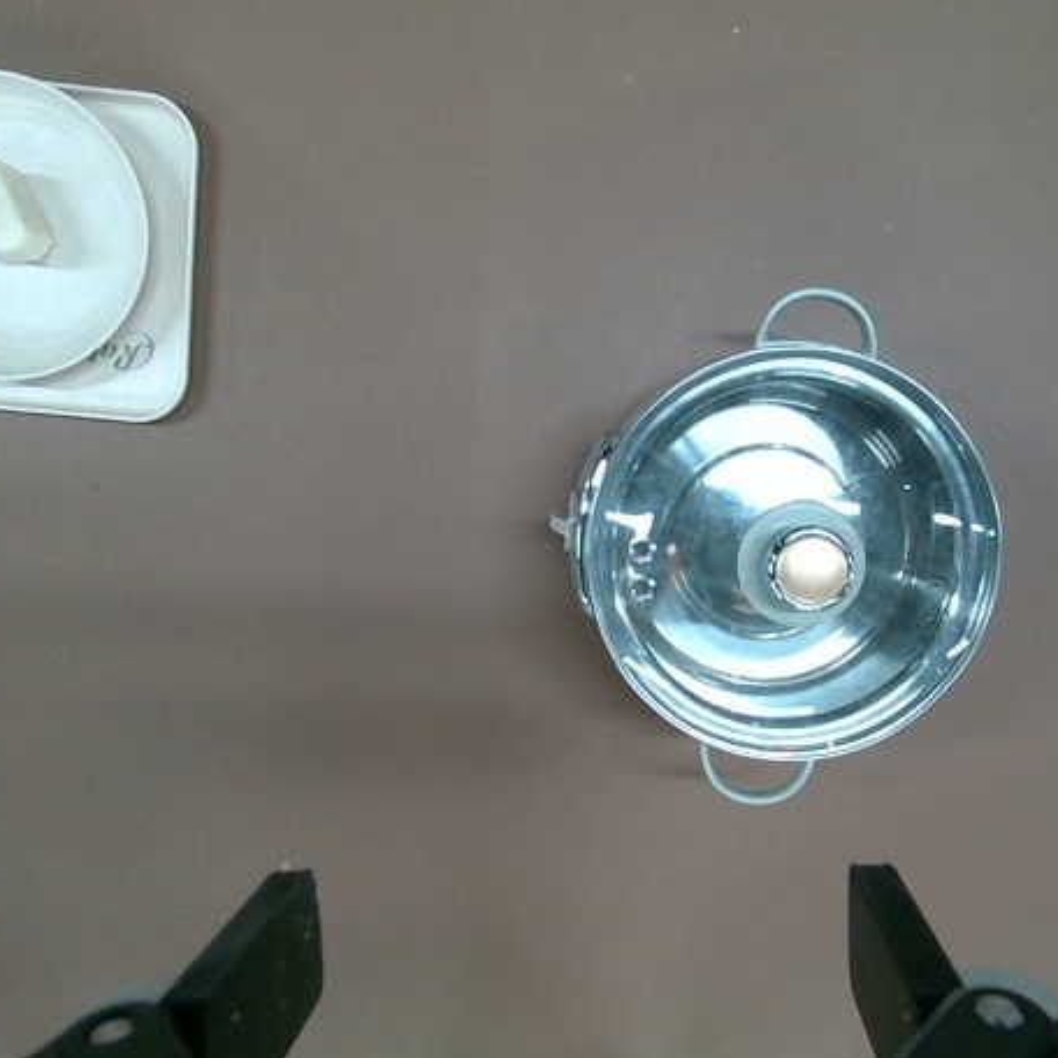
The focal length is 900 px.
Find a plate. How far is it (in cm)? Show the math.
Location: (1, 321)
Opposite edges: (22, 77), (22, 379)
Apparent size = 379 - 77 = 302 px
Actual size ≈ 20.1 cm
Depth = focal length * actual size / apparent size = 900 * 20.1 / 302 = 59.9 cm
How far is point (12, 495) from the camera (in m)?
0.633
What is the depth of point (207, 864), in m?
0.663
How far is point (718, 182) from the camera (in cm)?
62.5
